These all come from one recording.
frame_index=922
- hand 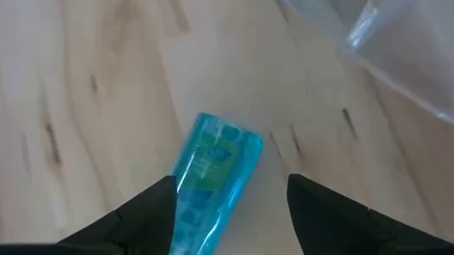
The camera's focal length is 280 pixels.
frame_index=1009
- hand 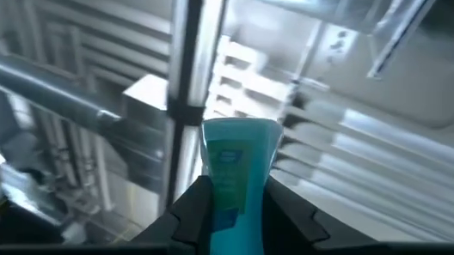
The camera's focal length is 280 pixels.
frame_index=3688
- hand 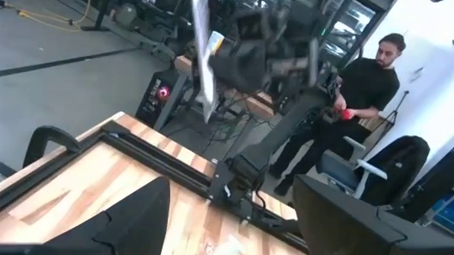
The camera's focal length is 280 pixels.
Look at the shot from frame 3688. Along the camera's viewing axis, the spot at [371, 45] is 444.8 cm out.
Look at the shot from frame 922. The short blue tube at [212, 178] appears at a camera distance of 12.4 cm.
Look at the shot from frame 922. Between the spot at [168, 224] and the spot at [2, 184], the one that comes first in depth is the spot at [168, 224].
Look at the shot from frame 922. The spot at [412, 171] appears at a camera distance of 13.0 cm.
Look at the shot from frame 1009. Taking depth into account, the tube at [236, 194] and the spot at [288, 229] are 2.4 cm apart.
